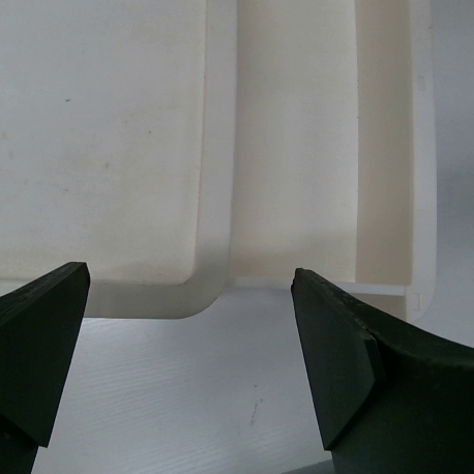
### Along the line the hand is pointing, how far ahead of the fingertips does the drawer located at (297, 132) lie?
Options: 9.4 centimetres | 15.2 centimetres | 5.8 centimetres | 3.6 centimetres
15.2 centimetres

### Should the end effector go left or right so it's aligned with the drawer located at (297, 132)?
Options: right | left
right

